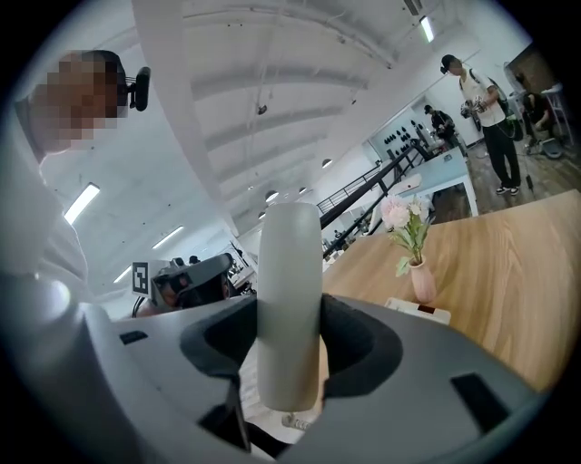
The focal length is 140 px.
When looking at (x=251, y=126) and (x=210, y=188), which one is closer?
(x=210, y=188)

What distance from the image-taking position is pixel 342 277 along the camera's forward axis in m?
0.644

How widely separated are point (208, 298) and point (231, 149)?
4204 mm

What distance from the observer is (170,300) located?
162 millimetres

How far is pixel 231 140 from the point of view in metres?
3.038

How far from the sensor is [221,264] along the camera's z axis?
0.196m

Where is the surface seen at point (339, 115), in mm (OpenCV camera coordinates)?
(2110, -4873, 4628)

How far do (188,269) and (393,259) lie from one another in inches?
26.73

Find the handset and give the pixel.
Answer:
(289,308)

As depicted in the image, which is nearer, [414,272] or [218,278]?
[218,278]

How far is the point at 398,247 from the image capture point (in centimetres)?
53.9

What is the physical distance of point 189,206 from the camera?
162.14 inches

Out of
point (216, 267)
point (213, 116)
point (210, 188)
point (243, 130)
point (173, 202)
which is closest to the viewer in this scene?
point (216, 267)

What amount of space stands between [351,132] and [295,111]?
9.662 feet

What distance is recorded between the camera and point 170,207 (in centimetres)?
341.1

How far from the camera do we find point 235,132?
9.462 feet

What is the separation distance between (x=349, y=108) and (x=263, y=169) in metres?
4.385

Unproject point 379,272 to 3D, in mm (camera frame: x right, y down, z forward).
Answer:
(369, 175, 500)
